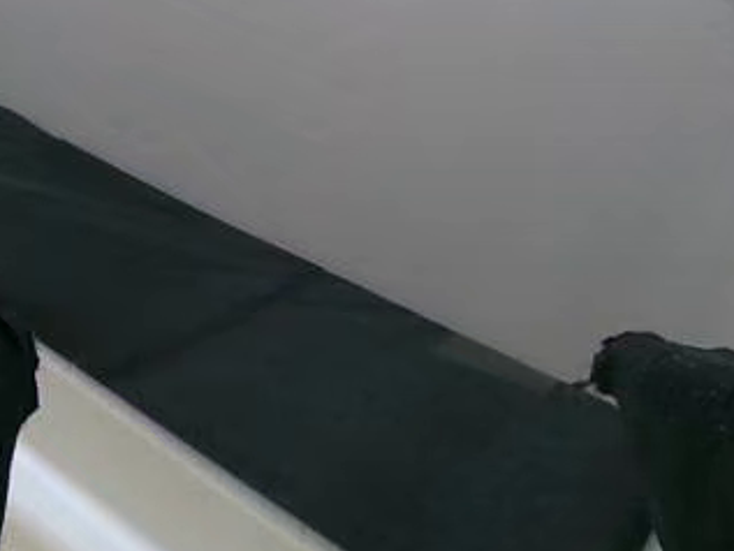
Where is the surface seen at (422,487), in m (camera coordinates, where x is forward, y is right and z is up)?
(0.361, 0.020, -0.079)

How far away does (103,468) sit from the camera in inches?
10.04

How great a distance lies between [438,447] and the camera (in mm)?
398

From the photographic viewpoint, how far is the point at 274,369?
1.353 feet

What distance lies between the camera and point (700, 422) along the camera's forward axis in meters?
0.09

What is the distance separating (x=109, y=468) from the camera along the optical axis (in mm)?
255

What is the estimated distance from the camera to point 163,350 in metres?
0.39

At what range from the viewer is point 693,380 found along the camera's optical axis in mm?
94

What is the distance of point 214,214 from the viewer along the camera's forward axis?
1.923 ft

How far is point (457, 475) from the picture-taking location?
1.242ft
